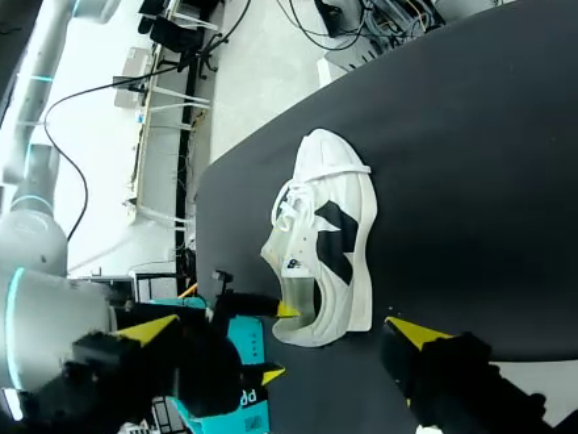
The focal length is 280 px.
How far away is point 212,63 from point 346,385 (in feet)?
12.174

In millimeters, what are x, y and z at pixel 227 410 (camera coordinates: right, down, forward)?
(-41, 134, 154)

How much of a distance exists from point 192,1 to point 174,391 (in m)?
5.054

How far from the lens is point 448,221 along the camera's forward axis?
0.269 meters

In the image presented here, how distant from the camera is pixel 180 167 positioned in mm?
3391

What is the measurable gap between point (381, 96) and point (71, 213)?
10.943 feet

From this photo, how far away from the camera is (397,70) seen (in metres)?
0.323

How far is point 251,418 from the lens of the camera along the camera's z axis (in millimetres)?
473

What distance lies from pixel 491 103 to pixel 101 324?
404mm

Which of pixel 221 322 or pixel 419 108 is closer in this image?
pixel 221 322

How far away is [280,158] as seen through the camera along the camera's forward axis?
0.523 metres

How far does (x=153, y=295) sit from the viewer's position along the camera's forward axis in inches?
112.44

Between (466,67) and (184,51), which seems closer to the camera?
(466,67)

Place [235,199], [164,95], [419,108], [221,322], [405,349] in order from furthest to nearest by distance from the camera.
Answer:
1. [164,95]
2. [235,199]
3. [419,108]
4. [221,322]
5. [405,349]

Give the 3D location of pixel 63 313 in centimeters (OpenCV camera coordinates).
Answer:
(-14.3, 6.1, 12.5)

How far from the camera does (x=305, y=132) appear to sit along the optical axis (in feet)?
1.538

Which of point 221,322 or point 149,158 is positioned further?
point 149,158

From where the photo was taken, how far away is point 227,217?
0.686 m

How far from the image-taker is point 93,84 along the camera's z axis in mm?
2699

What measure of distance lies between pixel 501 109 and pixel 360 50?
0.948 metres

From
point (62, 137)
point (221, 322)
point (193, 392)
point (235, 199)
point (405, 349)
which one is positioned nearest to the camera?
point (405, 349)

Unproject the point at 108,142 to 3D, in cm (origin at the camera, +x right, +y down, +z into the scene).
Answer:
(-221.3, -93.7, 280.0)

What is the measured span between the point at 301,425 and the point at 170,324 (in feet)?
1.617
